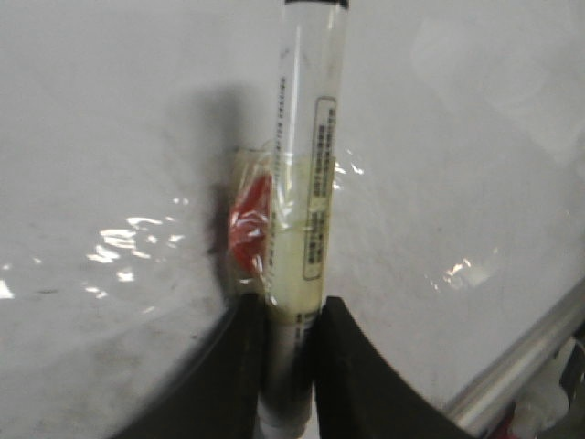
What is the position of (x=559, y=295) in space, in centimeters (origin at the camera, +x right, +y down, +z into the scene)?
(15.2, 5.4, 26.0)

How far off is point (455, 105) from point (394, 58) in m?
0.05

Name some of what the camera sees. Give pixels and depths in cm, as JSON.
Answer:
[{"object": "marker", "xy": [307, 182], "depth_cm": 9.9}]

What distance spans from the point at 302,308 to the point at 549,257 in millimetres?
216

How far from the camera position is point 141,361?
0.12 meters

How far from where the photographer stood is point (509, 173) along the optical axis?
24.1 centimetres

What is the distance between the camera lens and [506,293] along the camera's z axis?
0.23m

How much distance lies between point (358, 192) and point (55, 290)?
10.6 cm

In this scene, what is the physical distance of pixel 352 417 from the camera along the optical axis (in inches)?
2.62

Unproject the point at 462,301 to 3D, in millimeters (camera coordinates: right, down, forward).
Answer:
(78, 46, 209)

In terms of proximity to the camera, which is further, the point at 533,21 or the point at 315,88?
the point at 533,21

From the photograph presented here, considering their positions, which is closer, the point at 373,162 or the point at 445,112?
the point at 373,162

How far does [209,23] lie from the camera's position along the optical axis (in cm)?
13.5

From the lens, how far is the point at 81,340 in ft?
0.37

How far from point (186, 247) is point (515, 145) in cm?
19.6

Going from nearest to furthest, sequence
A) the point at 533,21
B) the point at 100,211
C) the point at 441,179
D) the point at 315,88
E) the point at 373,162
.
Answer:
the point at 315,88
the point at 100,211
the point at 373,162
the point at 441,179
the point at 533,21

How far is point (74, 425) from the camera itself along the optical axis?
0.11m

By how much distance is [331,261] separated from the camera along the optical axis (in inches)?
6.41
